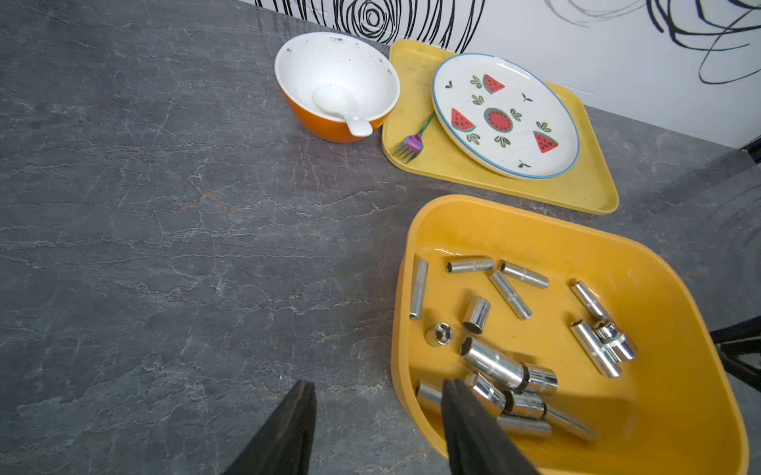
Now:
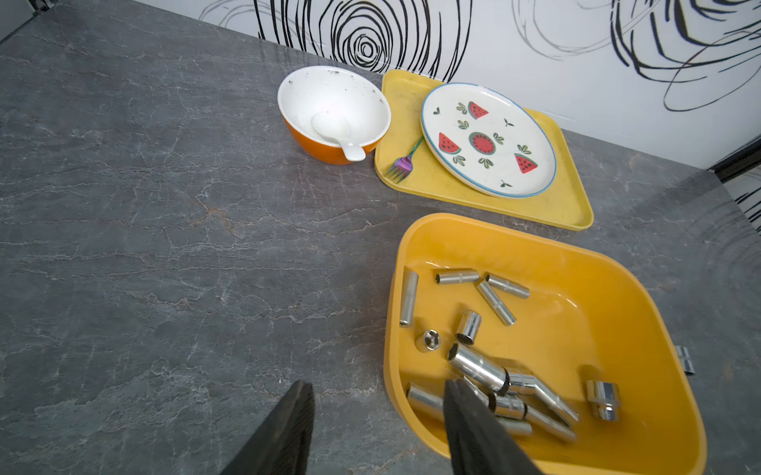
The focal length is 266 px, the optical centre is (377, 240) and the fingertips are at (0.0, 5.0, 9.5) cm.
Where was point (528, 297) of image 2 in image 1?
[547, 287]
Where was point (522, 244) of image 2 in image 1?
[542, 228]
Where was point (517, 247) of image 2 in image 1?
[536, 233]
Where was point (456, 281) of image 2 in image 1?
[469, 270]
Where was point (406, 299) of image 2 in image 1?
[415, 289]
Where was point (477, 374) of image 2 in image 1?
[492, 370]
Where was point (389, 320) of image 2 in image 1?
[398, 313]
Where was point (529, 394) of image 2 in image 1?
[549, 392]
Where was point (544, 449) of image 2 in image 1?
[564, 451]
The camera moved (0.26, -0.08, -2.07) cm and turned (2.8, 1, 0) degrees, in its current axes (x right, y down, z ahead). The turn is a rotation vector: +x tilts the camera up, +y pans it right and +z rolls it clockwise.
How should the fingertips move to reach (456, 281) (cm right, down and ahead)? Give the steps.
Same point in image 1: (469, 270)
Lens distortion: small
Corrected for the turn = (469, 270) rotated by (-2.8, -1, 0) degrees = (464, 283)
Disparity in x = 464 − 456 = 8 px, too small to triangulate
Depth by eye ≈ 26.8 cm
Right of the camera ≈ 7.9 cm
Down from the camera ≈ 3.9 cm
Offset = (right, down, depth) − fingertips = (7.9, 3.9, 26.8) − (0.0, 5.0, 9.5) = (7.9, -1.1, 17.3) cm
Between the fingers? no
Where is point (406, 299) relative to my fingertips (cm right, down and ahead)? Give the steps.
Same point in image 1: (415, 289)
Lens distortion: small
Corrected for the turn = (415, 289) rotated by (-2.8, -1, 0) degrees = (411, 302)
Disparity in x = 411 − 406 = 5 px, too small to triangulate
Depth by eye ≈ 24.0 cm
Right of the camera ≈ 2.6 cm
Down from the camera ≈ 5.0 cm
Offset = (right, down, depth) − fingertips = (2.6, 5.0, 24.0) − (0.0, 5.0, 9.5) = (2.6, 0.0, 14.5) cm
Between the fingers? no
